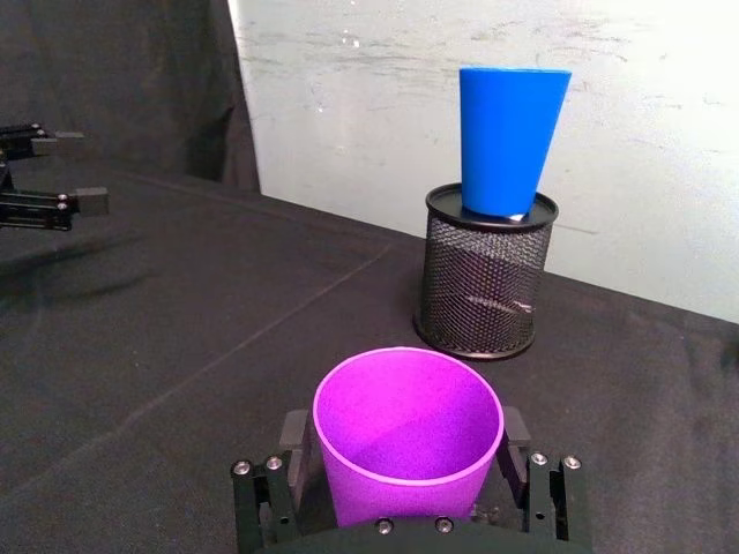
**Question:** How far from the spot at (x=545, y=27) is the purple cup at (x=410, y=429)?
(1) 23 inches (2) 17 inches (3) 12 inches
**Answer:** (1) 23 inches

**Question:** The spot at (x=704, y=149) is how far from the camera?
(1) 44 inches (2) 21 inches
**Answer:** (2) 21 inches

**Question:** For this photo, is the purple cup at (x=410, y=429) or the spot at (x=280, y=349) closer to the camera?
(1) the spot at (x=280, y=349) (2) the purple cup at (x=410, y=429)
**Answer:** (2) the purple cup at (x=410, y=429)

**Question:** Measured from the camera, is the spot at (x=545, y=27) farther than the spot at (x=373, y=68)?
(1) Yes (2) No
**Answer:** (2) No

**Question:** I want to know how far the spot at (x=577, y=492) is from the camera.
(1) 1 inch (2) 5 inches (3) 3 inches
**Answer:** (2) 5 inches

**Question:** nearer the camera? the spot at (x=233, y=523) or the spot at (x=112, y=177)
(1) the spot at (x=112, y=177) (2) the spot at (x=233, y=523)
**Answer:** (2) the spot at (x=233, y=523)

